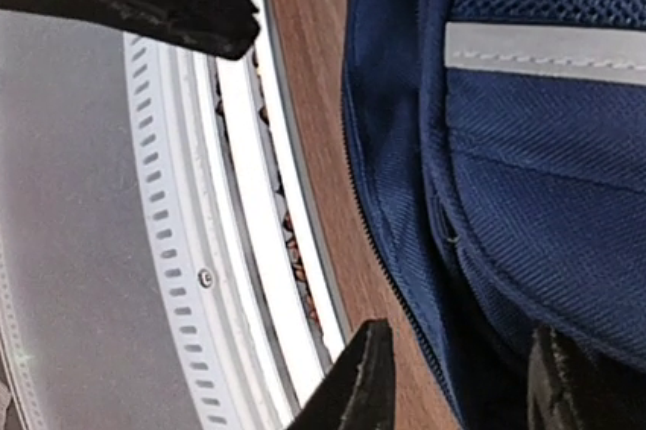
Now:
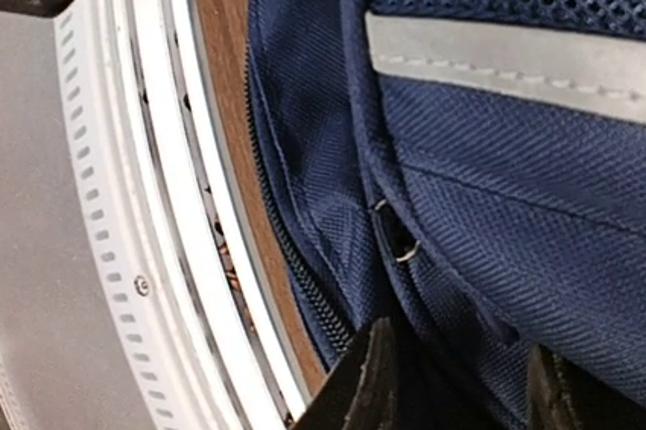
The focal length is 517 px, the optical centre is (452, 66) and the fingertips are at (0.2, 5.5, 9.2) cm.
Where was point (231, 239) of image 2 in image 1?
[300, 233]
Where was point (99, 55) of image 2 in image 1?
[174, 70]
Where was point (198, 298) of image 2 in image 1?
[261, 289]
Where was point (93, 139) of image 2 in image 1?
[163, 145]
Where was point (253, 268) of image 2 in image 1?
[319, 258]
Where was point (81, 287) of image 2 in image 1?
[133, 284]
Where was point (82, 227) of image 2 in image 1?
[142, 226]
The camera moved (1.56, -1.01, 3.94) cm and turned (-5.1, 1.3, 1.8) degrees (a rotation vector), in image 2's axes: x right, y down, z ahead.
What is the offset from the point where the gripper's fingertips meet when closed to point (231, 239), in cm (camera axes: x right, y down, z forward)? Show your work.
Same point in image 1: (300, 233)
Lens distortion: too large to triangulate
Depth ≈ 18.1 cm
Right of the camera ≈ -8.6 cm
Down from the camera ≈ 6.7 cm
From the fingertips = (right, down, depth) − fingertips = (-8.6, 6.7, 18.1) − (0.2, 5.5, 9.2) = (-8.8, 1.2, 8.9) cm
If I closed now, would that point be between the fingertips? no
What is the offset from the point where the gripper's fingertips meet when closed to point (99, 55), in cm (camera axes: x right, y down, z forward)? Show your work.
Same point in image 1: (174, 70)
Lens distortion: too large to triangulate
Depth ≈ 22.1 cm
Right of the camera ≈ -18.1 cm
Down from the camera ≈ -0.6 cm
From the fingertips = (right, down, depth) − fingertips = (-18.1, -0.6, 22.1) − (0.2, 5.5, 9.2) = (-18.3, -6.1, 12.9) cm
If I closed now, would that point be between the fingertips? no
